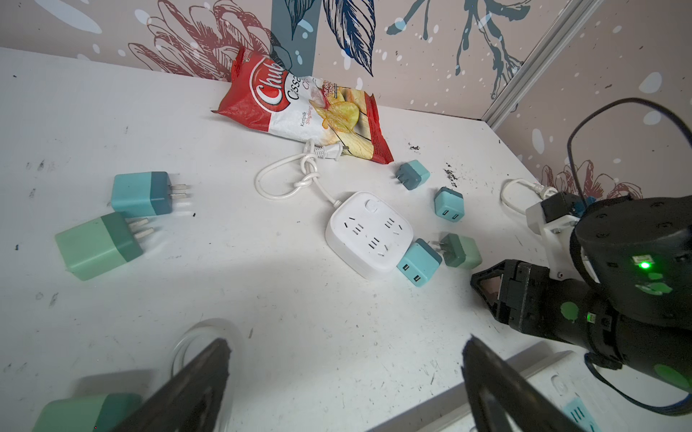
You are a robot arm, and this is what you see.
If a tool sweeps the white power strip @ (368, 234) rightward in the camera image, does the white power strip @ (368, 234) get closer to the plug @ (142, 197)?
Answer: no
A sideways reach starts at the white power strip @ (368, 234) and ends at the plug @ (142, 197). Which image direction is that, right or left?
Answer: left
